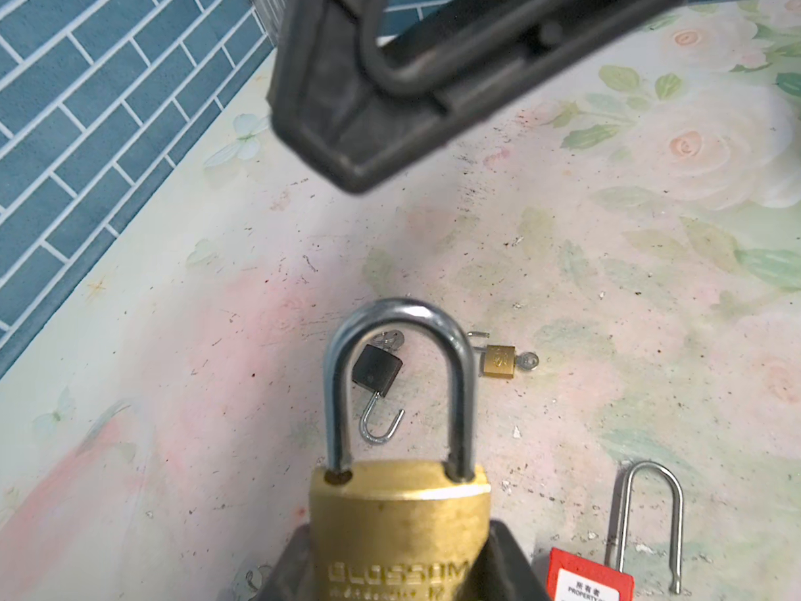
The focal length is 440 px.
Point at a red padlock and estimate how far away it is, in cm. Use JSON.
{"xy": [592, 590], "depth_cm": 21.4}
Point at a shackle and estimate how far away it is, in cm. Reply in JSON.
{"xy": [404, 311], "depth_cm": 8.4}
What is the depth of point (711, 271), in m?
0.30
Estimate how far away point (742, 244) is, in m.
0.31
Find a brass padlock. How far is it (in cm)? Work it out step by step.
Position in the image: (399, 517)
Edge pixels: (327, 455), (472, 455)
Apparent span = 472 - 327 = 145 px
Real span ~ 2.9 cm
Depth = focal length * real span / apparent span = 440 * 2.9 / 145 = 8.8 cm
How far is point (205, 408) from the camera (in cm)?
36.9
